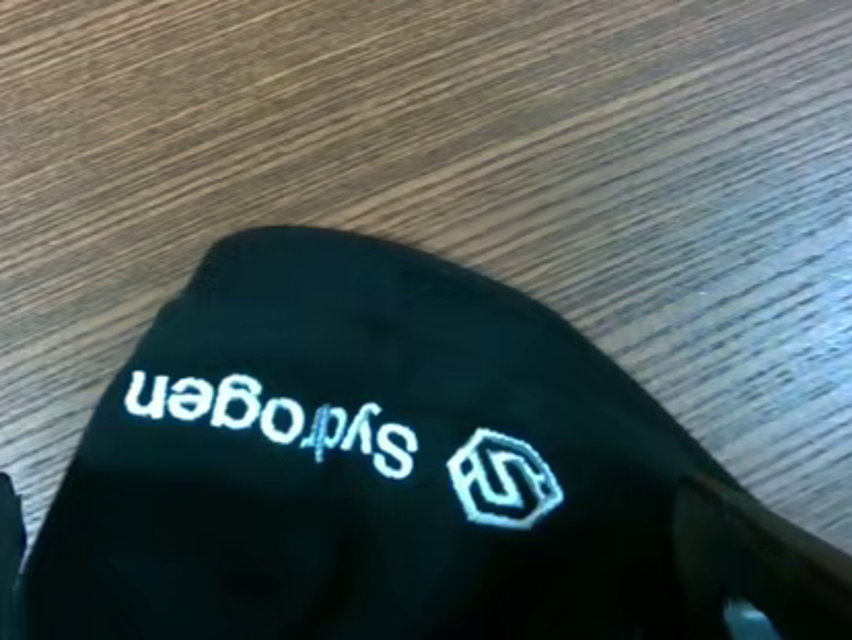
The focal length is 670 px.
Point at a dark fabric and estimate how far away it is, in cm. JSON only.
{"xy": [219, 538], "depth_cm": 10.3}
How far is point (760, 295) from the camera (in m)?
0.128
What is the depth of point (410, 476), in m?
0.105
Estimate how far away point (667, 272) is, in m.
0.129
